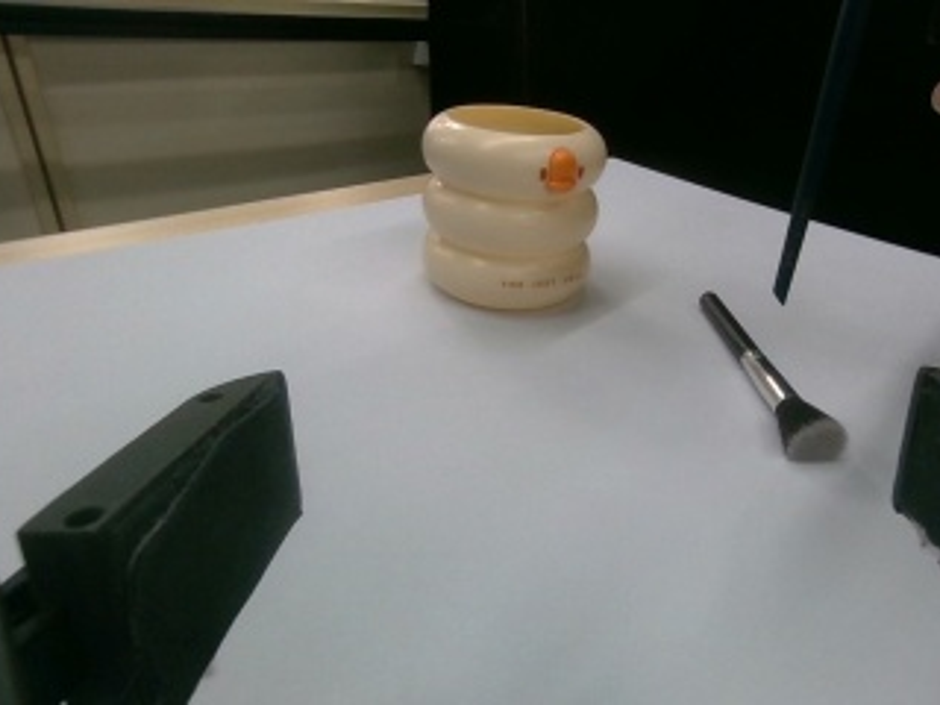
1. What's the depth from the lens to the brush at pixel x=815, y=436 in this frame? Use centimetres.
26.8 cm
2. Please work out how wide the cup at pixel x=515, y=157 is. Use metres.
0.096 m
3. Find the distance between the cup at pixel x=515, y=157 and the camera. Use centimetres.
31.6 cm
